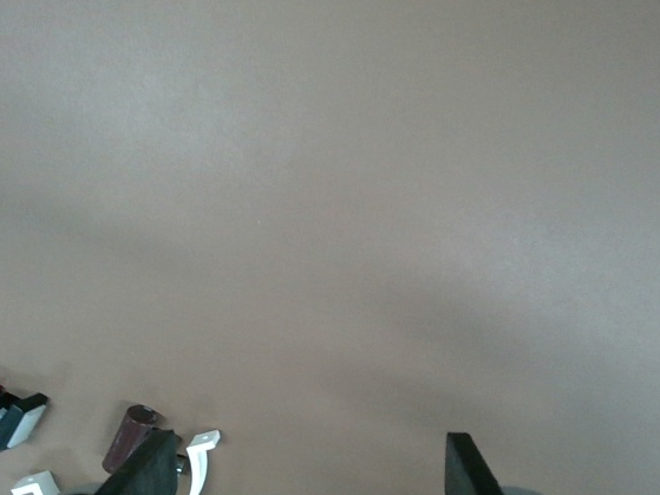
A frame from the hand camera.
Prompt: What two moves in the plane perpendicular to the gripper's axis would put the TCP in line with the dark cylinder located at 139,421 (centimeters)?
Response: 17.6cm to the left, then 8.8cm down

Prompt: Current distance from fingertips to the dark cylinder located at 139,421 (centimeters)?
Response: 32.2cm

